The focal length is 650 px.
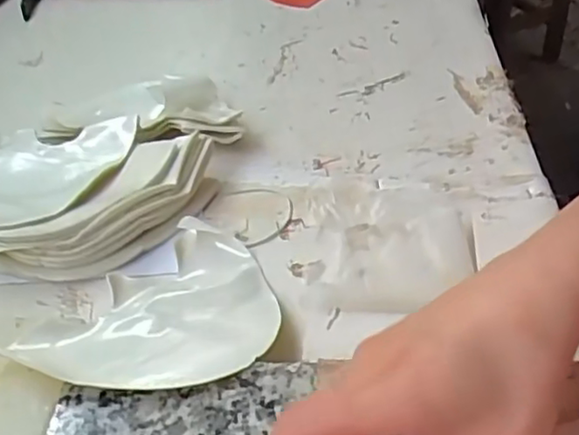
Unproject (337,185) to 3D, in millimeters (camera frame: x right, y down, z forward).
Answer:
(34, -23, 468)

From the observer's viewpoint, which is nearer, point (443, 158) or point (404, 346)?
point (404, 346)

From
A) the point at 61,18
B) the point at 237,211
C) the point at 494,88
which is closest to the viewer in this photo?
the point at 237,211

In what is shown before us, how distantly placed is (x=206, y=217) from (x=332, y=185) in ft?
0.304

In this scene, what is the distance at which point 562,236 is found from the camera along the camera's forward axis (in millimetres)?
286

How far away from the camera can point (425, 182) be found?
47.2 cm

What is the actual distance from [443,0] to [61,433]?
59.1 centimetres

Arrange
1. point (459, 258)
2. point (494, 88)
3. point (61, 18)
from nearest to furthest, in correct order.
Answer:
point (459, 258), point (494, 88), point (61, 18)

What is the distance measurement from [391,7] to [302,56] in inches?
5.39

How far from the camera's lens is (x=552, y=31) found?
201.8 centimetres

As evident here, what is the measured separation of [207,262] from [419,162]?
0.185 m

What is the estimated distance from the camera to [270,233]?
441 millimetres

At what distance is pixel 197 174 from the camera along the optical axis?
45.9 centimetres

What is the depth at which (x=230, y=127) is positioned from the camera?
0.503 meters

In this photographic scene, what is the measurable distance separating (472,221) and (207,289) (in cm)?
18.3

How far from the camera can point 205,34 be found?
25.33 inches

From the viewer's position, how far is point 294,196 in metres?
0.469

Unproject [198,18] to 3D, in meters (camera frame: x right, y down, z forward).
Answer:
(-0.096, -0.211, 0.681)

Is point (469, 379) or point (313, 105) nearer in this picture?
point (469, 379)

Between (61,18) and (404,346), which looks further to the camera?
(61,18)

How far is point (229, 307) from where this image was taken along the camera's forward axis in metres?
0.378

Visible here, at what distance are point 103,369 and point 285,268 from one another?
134 millimetres

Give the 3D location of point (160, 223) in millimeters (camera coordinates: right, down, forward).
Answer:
(-87, 4, 434)
